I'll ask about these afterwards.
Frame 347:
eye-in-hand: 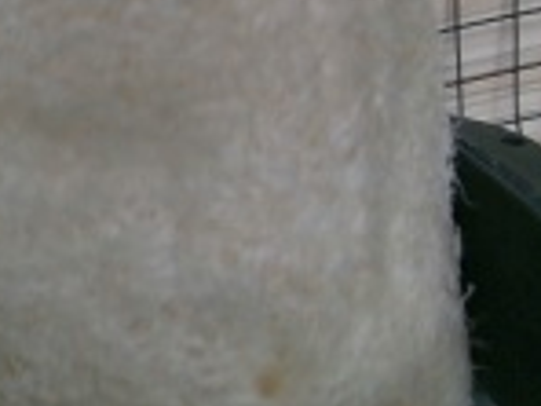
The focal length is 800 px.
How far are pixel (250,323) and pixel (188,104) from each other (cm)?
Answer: I get 1.9 cm.
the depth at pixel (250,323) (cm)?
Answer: Estimated at 7.0 cm.
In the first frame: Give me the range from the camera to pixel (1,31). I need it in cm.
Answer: About 6.0 cm from the camera.
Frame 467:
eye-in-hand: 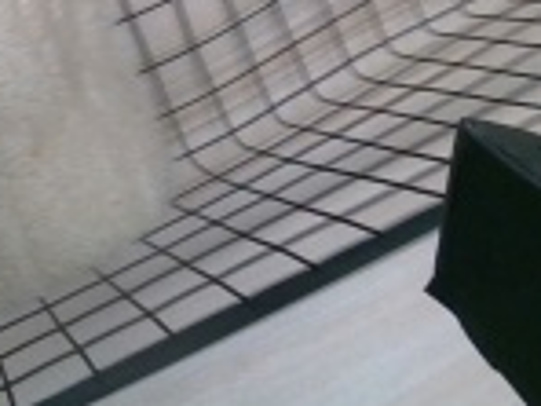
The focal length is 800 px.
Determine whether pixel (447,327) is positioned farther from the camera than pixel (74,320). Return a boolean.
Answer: true
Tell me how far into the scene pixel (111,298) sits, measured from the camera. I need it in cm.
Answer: Estimated at 20.9 cm.
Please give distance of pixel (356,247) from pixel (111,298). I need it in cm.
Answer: Just about 8.9 cm.
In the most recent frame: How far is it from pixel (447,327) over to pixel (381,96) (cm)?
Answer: It comes to 7.5 cm.
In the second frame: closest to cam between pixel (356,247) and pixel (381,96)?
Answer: pixel (356,247)
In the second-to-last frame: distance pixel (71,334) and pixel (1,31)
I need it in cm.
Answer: Roughly 2.6 cm in a straight line.
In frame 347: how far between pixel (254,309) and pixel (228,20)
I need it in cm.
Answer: ~2.4 cm
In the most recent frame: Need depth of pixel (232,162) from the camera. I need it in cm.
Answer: Around 21.8 cm.
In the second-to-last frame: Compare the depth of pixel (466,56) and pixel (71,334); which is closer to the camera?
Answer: Pixel (71,334) is closer.
